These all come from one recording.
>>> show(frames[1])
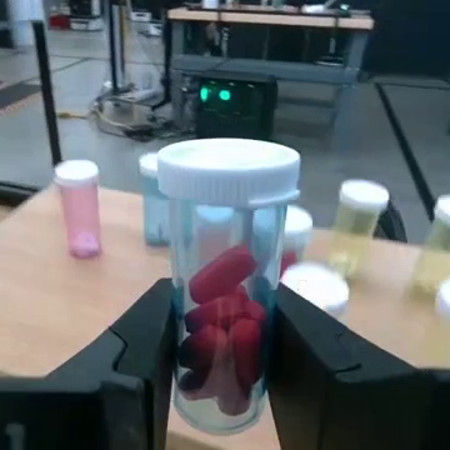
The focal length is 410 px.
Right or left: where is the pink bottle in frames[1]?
left
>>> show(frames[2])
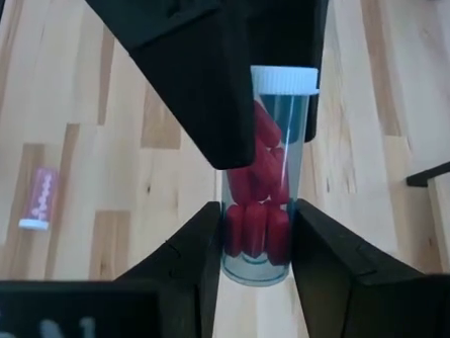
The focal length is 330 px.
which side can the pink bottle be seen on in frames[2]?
left
